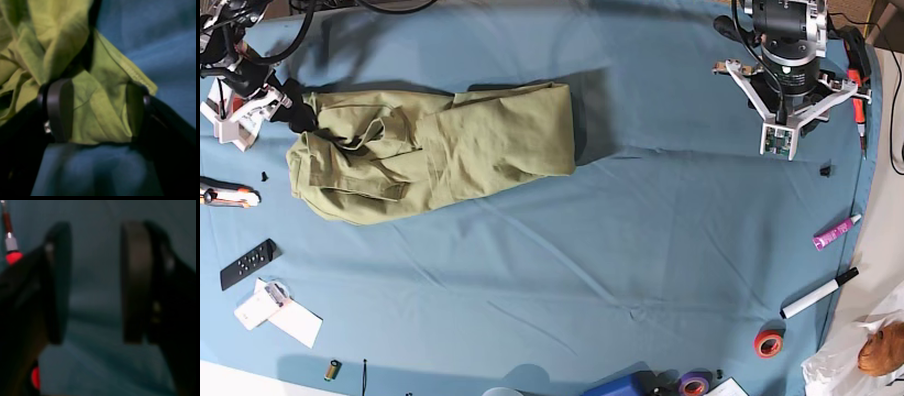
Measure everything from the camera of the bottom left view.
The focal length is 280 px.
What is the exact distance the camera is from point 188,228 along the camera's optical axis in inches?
7.84

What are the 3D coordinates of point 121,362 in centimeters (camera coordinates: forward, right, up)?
(23.4, 1.9, -5.1)

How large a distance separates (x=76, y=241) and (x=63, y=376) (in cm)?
12.0

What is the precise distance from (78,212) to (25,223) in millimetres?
61

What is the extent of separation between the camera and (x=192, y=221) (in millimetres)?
197

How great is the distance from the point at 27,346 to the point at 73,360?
173 millimetres

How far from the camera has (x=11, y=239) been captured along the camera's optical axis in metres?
0.273

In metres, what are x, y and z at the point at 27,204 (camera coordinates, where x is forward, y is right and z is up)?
(0.271, -0.069, 0.092)

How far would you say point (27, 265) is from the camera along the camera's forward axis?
0.292 feet

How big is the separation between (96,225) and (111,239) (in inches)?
0.76

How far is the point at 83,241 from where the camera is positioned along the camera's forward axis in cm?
24.3

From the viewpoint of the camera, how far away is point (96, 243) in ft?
0.778

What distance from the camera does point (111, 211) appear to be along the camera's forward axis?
22.9 cm

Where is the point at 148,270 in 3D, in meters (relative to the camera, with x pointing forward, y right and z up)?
(0.088, 0.016, 0.009)

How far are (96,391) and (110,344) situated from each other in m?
0.040

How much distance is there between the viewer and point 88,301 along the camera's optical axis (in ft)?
0.806

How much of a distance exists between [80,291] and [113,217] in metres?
0.070

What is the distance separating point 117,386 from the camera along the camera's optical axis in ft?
0.765
